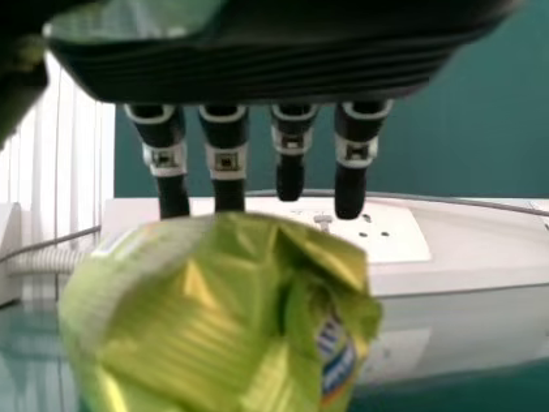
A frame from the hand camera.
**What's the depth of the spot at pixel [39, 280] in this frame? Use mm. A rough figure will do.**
480

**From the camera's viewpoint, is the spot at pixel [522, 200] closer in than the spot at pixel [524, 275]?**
no

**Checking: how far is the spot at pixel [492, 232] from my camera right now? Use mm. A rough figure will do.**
519

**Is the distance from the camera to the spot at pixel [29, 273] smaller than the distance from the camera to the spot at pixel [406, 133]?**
yes

